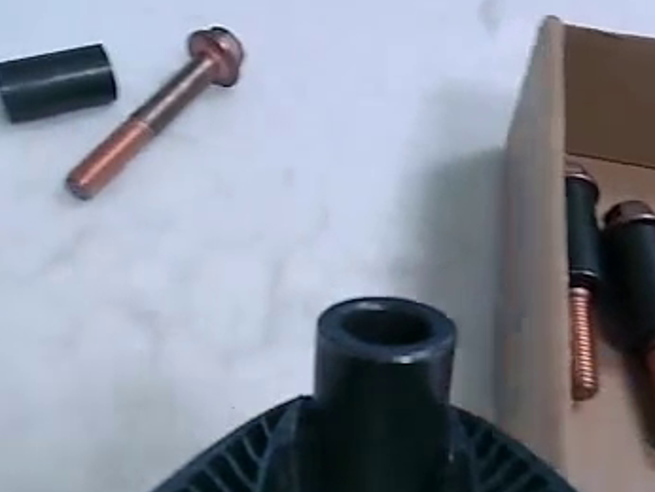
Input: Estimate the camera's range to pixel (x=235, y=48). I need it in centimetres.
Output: 29.6 centimetres
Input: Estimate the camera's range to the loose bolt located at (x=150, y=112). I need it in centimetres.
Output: 27.8 centimetres
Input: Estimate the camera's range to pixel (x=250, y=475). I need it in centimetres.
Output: 11.3 centimetres
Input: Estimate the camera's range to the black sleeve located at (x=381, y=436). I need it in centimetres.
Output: 11.8 centimetres
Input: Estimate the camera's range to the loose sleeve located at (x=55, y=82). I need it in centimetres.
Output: 28.4 centimetres
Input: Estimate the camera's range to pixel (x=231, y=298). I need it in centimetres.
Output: 24.3 centimetres
